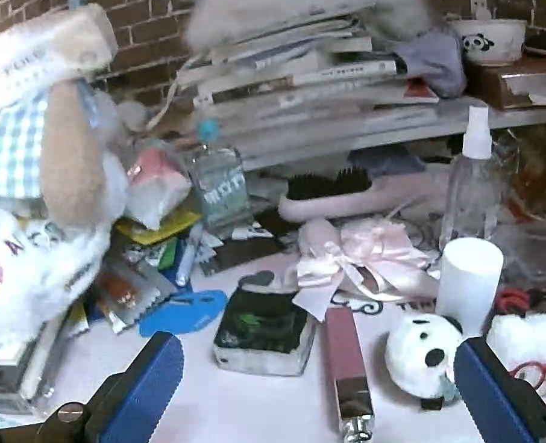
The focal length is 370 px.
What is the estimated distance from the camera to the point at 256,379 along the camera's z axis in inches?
8.27

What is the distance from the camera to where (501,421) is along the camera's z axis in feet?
0.22

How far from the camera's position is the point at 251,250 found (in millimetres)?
338

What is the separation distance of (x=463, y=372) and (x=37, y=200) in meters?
0.31

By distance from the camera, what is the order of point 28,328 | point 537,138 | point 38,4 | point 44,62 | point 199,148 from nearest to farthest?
point 28,328 → point 44,62 → point 199,148 → point 537,138 → point 38,4

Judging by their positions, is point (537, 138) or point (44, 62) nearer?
point (44, 62)

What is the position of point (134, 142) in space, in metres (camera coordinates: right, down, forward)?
(-0.190, -0.108, 0.474)

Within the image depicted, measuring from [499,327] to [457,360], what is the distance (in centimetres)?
8.3

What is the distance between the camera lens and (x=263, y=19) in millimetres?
461

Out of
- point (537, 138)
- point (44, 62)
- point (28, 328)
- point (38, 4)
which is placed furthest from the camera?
point (38, 4)

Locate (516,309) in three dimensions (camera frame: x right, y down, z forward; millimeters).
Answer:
(150, 54, 189)

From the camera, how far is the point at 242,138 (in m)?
0.41

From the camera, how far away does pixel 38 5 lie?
63.9 centimetres

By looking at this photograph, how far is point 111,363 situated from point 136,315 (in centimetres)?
4.4

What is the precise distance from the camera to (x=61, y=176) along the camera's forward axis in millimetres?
215

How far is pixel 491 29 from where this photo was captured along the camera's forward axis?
35.4cm

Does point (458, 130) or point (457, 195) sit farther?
point (458, 130)

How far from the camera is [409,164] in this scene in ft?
1.32

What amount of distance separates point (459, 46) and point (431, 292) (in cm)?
34.1

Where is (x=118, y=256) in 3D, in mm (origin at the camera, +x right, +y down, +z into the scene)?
(-148, 32, 332)

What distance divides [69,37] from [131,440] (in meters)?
0.27

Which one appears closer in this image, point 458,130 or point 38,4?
point 458,130

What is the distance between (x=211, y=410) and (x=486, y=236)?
0.811 ft
